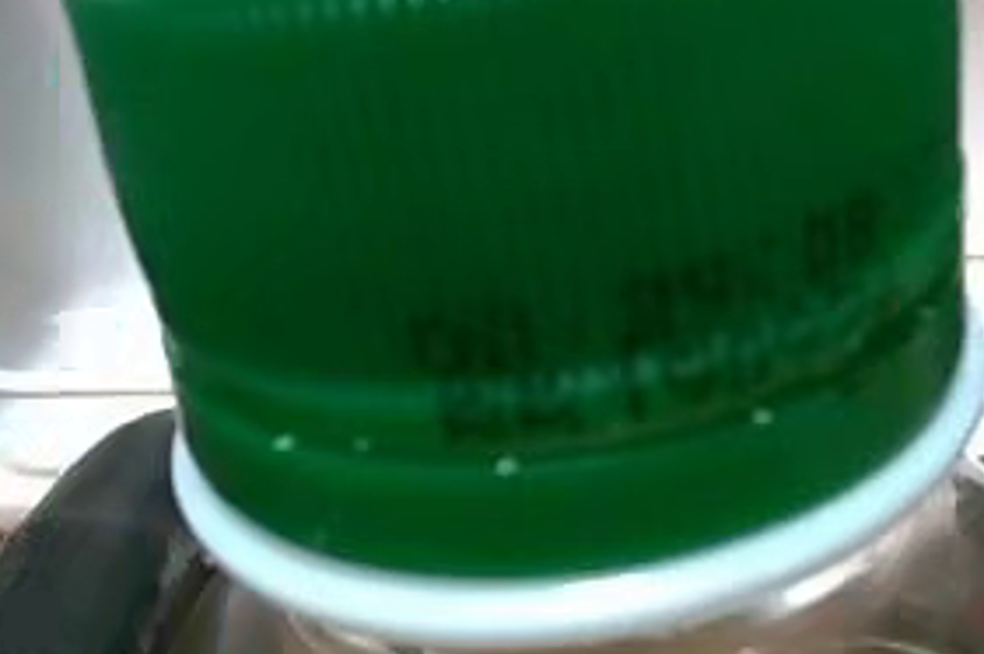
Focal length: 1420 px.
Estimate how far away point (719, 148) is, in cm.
5.4
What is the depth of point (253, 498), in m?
0.07
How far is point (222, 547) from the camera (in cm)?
6.7
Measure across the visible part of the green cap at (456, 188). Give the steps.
Actual size ≈ 3.5 cm
Endpoints: (137, 246), (954, 98)
Size in the image = √((954 − 137)² + (246 − 98)²) = 830 px
